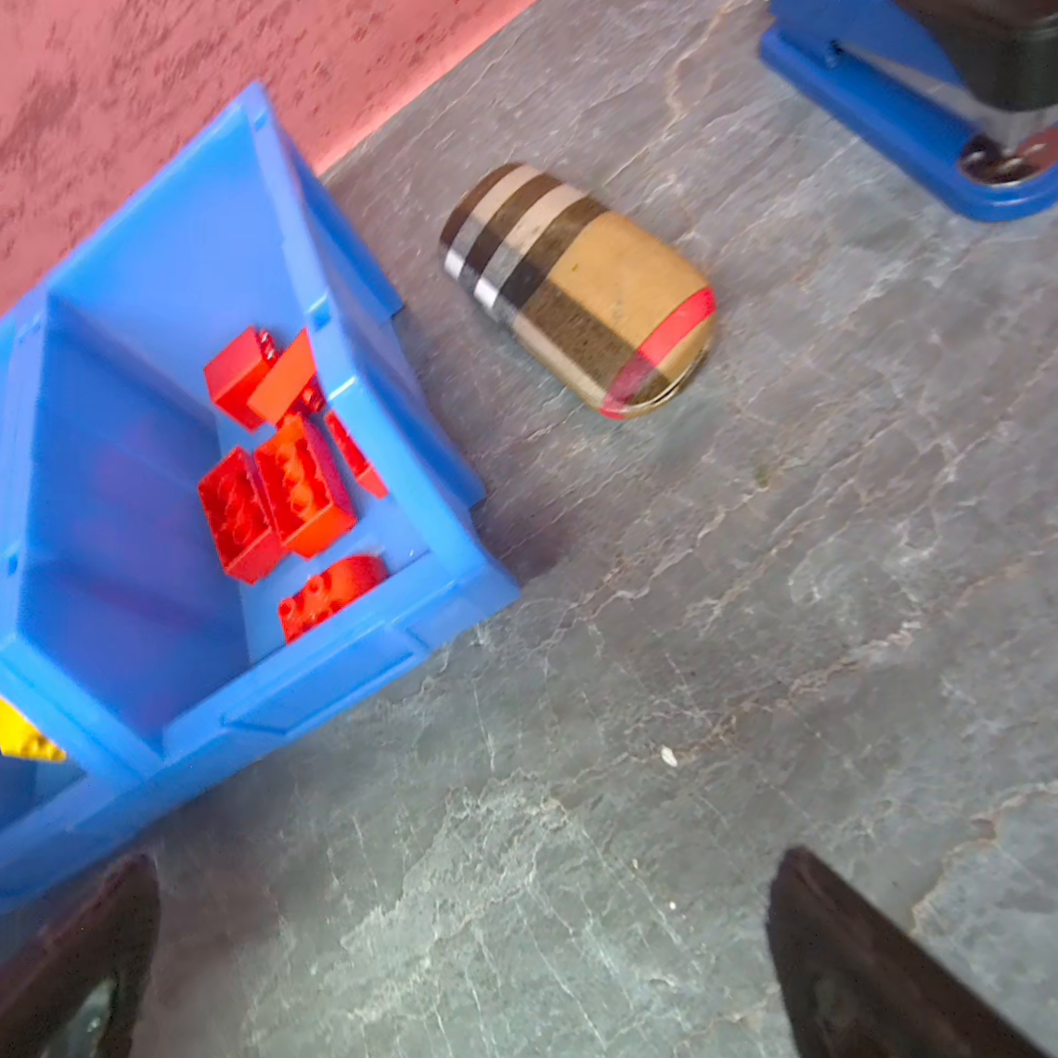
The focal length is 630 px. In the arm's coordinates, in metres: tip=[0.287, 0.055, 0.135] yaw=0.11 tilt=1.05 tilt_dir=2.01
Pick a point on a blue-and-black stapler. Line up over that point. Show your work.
Blue-and-black stapler: pixel (1019, 47)
Spot straight below the gripper: (653, 893)
Offset right in the image ≈ 0.151 m
Offset up in the image ≈ 0.202 m
Image right, in the arm's axes = (cos(yaw), sin(yaw)) = (cos(0.11), sin(0.11)) = (0.994, 0.110)
Image up, in the arm's axes = (-sin(yaw), cos(yaw)) = (-0.110, 0.994)
Move = offset right * image right + offset up * image up = 0.151 * (0.994, 0.110) + 0.202 * (-0.110, 0.994) = (0.128, 0.217) m
Goal = tip + move = (0.287, 0.055) + (0.128, 0.217) = (0.415, 0.272) m
Length of the move = sqrt(0.128^2 + 0.217^2) = 0.252 m
Lined up before moving (within 0.02 m)? 0.252 >= 0.02, so no
